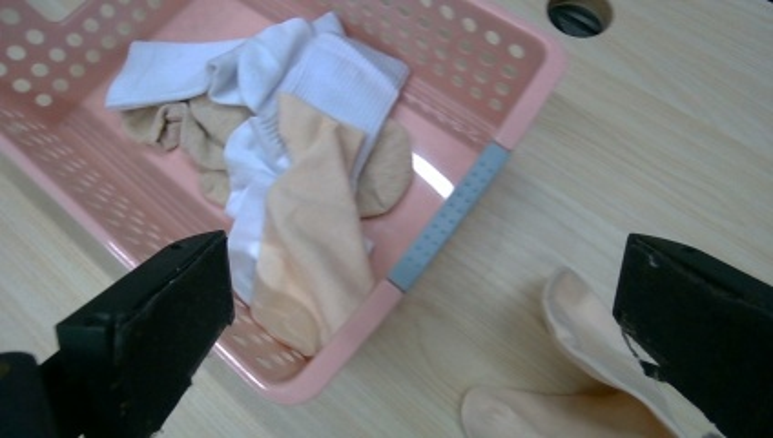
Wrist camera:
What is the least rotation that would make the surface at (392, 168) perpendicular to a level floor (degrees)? 83
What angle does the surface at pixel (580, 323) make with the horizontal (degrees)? 4
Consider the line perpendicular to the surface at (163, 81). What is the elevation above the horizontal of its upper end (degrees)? 68
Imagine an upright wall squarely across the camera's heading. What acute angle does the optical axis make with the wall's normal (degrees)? 72
